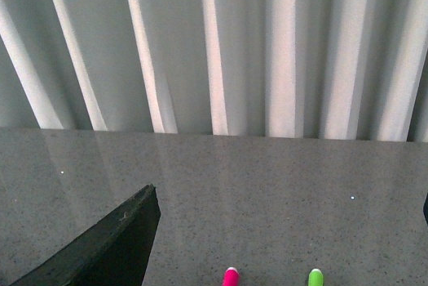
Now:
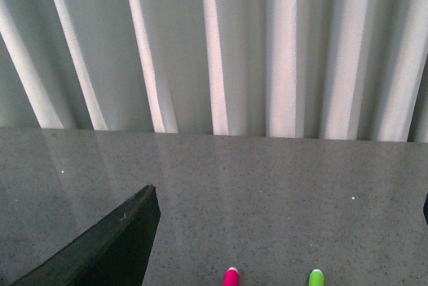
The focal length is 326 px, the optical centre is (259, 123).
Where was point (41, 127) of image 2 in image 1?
[40, 127]
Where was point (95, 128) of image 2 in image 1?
[95, 129]
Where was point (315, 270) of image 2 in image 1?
[314, 270]
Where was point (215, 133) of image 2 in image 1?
[215, 133]
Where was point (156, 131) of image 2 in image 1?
[156, 131]
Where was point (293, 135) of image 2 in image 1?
[292, 135]
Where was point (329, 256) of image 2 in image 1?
[329, 255]
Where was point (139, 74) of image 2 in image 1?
[139, 75]
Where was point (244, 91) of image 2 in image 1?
[244, 92]
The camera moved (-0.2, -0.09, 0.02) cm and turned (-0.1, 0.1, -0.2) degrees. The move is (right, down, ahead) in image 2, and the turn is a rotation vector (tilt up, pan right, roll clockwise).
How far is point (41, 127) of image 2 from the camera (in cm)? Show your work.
Same point in image 1: (40, 127)
Lens distortion: small
Without the rotation = (40, 127) rotated by (0.1, -0.1, 0.2) degrees = (39, 126)
Parallax in x = 39 - 41 = -2 px, too small to triangulate
Depth by eye: about 70.7 cm
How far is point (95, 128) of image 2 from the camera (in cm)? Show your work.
Same point in image 1: (95, 129)
Lens distortion: small
Without the rotation = (95, 129) rotated by (0.1, -0.1, 0.2) degrees = (94, 128)
Parallax in x = 94 - 95 = -1 px, too small to triangulate
Depth by eye: about 69.6 cm
